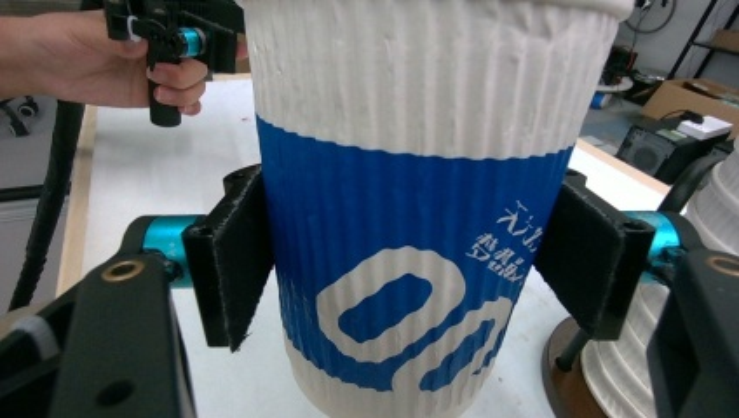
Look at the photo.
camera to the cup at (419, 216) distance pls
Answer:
Around 6.7 cm.
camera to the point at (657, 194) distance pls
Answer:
Around 38.9 cm.
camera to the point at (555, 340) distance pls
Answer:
Around 22.0 cm.
